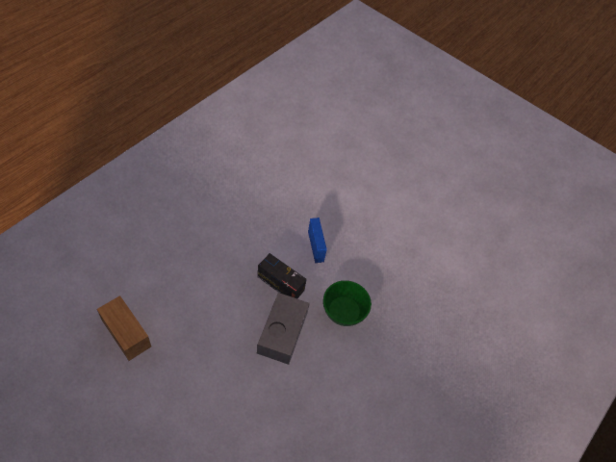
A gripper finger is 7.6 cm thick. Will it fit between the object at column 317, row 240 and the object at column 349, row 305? no
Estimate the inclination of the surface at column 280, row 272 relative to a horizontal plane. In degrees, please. 1 deg
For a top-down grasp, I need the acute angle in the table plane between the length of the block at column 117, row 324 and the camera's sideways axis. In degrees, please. 51 deg
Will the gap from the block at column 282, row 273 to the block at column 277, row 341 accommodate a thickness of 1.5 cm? no
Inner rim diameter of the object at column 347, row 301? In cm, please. 6.5 cm
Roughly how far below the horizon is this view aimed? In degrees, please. 56 deg
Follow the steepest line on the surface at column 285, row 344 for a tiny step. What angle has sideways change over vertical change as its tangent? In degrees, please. 90 deg
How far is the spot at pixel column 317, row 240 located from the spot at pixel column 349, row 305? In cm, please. 11.0 cm
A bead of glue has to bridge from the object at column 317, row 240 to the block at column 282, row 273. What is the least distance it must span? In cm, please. 4.9 cm
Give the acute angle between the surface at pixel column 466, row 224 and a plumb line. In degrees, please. 90 deg
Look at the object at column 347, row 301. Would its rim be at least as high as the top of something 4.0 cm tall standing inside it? no
